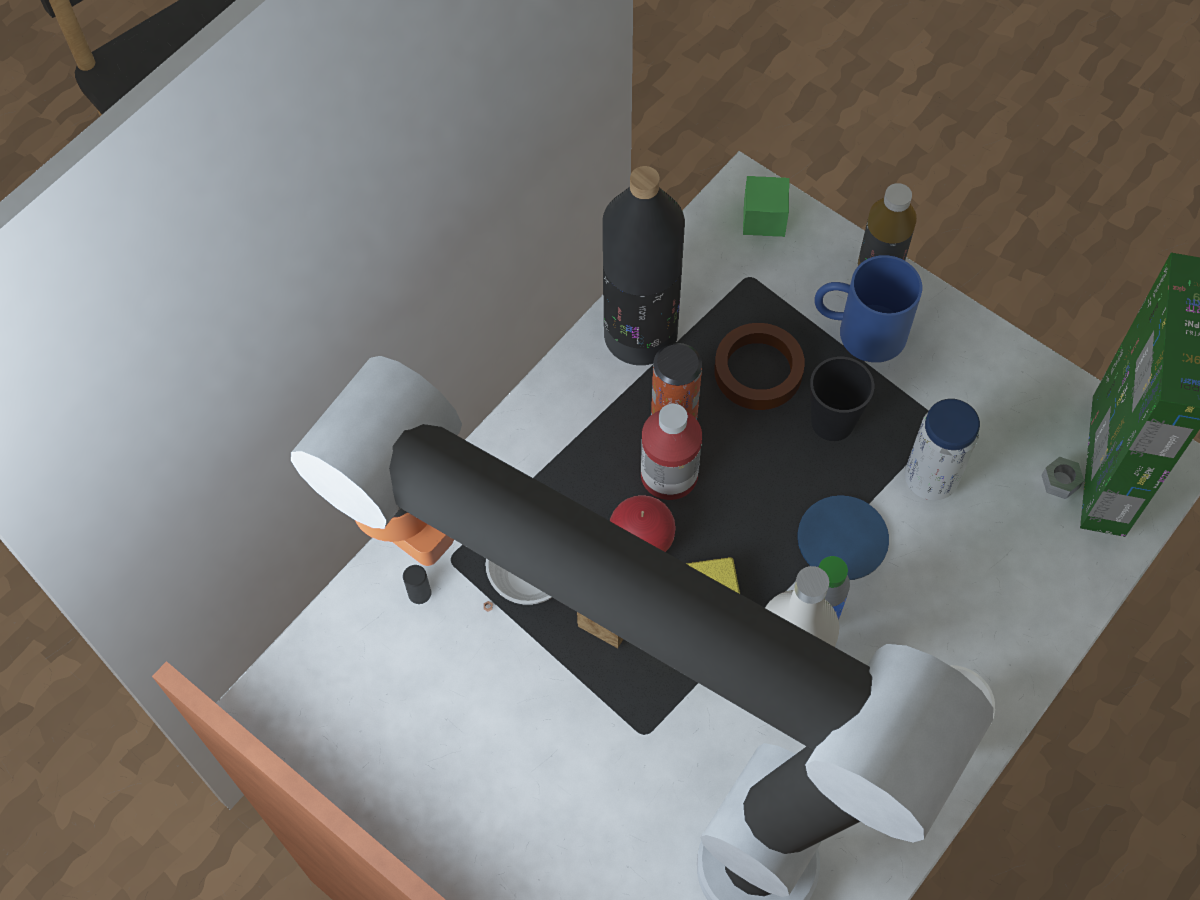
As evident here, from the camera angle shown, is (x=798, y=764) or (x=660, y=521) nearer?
(x=798, y=764)

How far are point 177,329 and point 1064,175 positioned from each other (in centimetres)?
193.9

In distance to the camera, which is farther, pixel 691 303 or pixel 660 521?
pixel 691 303

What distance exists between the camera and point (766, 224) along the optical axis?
2001mm

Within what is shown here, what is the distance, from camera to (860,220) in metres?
2.996

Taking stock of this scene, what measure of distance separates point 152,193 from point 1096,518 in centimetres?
105.1

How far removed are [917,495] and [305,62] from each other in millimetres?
824

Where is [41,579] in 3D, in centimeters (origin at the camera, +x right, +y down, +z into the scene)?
(-57.2, 13.3, 169.1)

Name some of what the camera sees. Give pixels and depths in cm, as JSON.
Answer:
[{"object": "cup", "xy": [840, 393], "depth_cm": 189.4}]

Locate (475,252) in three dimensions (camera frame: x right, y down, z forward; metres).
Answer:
(-0.156, -0.248, 2.070)

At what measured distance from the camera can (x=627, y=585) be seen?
1.194 meters

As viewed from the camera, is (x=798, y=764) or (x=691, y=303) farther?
(x=691, y=303)

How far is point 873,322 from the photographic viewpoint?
73.45 inches

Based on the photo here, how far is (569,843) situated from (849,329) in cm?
66.9

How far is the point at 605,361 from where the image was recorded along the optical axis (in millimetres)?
1947

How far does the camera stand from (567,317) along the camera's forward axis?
2.459 meters

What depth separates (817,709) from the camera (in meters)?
1.141

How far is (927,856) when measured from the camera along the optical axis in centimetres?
168.4
